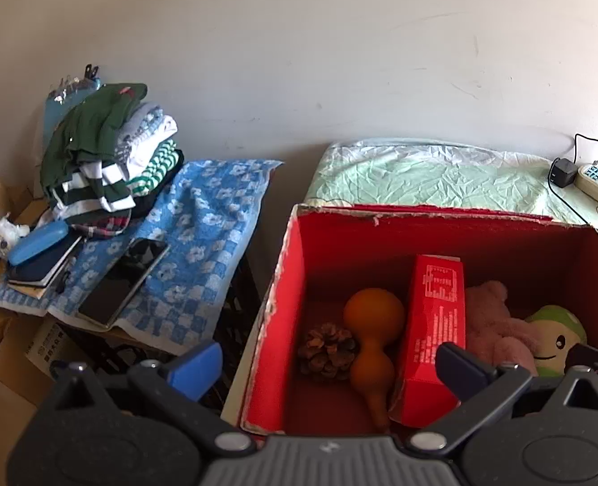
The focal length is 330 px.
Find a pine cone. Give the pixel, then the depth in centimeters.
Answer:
(324, 353), 26.6 centimeters

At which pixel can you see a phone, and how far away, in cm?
[125, 288], 40.9 cm

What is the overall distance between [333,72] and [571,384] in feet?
2.01

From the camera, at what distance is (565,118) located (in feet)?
1.54

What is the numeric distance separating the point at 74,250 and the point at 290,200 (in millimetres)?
485

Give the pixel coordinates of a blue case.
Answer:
(38,243)

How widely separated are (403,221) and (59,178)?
0.55m

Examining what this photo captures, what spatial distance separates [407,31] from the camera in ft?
1.56

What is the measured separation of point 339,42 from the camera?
1.705ft

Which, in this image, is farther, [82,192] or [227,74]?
[227,74]

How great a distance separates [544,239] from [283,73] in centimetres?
53.2

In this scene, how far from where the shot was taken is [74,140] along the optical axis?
0.43 m

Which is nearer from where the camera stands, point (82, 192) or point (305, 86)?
point (82, 192)

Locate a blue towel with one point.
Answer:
[206, 243]

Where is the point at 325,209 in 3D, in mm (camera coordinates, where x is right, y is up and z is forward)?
(21, 26, 266)

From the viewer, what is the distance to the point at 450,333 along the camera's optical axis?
0.704ft

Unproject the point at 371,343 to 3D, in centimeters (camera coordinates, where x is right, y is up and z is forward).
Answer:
(6.0, -8.4, 26.6)

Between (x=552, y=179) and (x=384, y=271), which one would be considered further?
(x=552, y=179)

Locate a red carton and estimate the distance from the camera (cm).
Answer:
(436, 319), 22.6 cm

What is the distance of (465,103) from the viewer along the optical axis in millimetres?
529

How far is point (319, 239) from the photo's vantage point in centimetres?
28.9

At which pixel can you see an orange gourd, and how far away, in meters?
(373, 324), 0.268 meters

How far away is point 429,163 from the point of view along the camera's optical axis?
0.55 m
